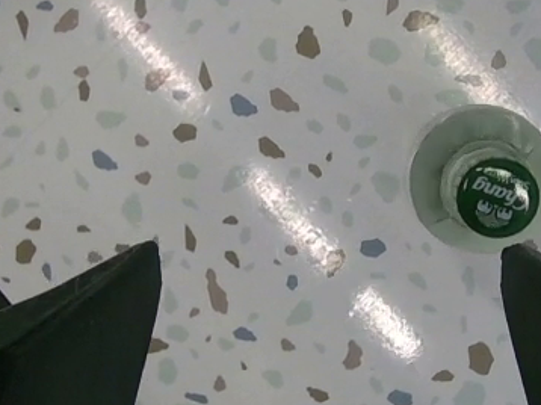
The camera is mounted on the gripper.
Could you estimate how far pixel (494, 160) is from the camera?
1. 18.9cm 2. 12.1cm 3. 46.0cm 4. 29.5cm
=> 1. 18.9cm
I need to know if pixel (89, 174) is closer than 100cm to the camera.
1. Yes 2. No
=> 1. Yes
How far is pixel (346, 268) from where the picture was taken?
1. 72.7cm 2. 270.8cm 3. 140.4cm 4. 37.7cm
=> 4. 37.7cm
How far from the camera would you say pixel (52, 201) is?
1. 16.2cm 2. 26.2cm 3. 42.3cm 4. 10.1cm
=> 3. 42.3cm
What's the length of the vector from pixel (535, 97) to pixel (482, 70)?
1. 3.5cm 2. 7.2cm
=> 1. 3.5cm
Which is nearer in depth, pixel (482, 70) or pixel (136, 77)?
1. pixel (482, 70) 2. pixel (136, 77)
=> 1. pixel (482, 70)
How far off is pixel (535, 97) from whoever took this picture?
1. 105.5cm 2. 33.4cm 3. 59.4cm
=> 2. 33.4cm
